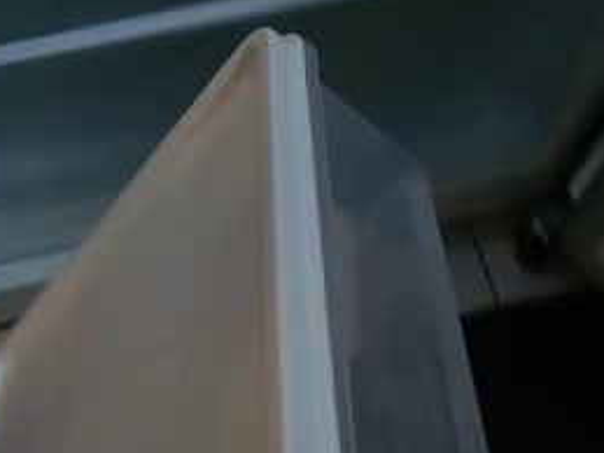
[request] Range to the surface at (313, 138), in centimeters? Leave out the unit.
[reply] 16.8
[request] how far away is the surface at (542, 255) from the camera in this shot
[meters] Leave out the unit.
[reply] 0.748
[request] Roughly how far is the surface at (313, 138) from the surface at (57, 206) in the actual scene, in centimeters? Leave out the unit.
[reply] 48.0
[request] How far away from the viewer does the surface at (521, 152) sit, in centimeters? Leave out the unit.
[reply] 71.2
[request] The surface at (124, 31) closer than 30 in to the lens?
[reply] yes
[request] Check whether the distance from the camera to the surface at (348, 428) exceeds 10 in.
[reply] no
